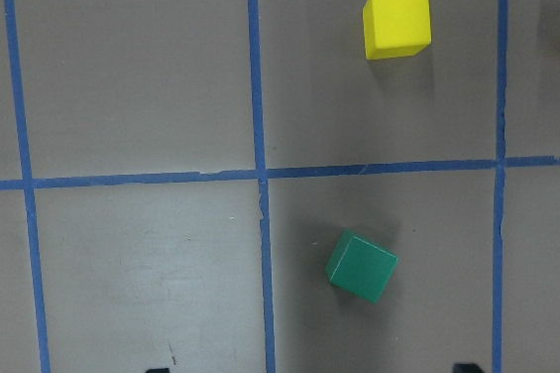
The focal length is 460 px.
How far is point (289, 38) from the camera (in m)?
0.456
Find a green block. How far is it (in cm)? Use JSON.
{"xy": [361, 268], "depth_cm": 44.1}
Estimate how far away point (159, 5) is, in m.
0.450
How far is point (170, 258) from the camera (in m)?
0.492
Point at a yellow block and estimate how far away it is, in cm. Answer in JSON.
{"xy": [395, 15], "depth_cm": 41.4}
